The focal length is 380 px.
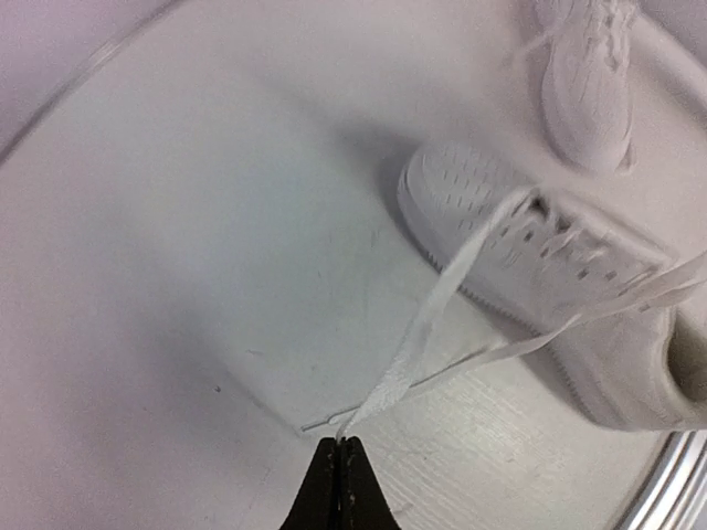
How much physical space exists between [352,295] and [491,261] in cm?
8.8

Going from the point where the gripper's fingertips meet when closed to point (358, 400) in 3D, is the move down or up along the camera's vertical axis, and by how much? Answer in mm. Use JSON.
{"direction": "down", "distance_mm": 37}

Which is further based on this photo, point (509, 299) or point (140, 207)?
point (140, 207)

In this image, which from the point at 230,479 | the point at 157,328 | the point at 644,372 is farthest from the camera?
the point at 157,328

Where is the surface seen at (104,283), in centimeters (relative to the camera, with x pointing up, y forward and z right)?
(-1.9, 24.0, -17.8)

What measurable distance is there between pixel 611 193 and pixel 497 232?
0.499 feet

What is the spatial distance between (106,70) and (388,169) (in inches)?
11.48

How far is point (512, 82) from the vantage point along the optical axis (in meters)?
0.278

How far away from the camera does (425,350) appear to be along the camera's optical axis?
0.757ft

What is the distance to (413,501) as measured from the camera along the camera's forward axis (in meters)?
0.209

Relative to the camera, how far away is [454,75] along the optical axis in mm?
278

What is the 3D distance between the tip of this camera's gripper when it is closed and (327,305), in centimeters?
14.6

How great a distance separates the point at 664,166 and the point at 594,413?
243mm

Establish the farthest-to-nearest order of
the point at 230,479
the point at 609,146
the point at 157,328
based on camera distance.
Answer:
the point at 609,146 > the point at 157,328 > the point at 230,479

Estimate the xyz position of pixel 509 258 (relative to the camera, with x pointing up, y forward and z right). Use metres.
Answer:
(0.000, 0.202, 0.095)

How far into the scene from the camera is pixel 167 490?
20.8cm

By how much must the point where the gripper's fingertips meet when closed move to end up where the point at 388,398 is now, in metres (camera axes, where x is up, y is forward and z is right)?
(-0.036, 0.131, 0.028)

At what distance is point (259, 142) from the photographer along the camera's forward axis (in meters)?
0.263

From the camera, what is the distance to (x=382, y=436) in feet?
0.718

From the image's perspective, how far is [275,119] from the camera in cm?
26.8

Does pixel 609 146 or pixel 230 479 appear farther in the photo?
pixel 609 146

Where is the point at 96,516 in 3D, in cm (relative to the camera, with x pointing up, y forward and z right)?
(-20.1, 20.0, -19.2)

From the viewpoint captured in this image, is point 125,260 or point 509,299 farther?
point 125,260

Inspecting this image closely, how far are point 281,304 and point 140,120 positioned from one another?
0.648ft

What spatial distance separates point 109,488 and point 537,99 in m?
0.464

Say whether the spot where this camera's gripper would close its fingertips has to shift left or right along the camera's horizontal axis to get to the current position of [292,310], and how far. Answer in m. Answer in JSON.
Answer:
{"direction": "left", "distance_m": 0.033}

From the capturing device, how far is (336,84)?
10.81 inches
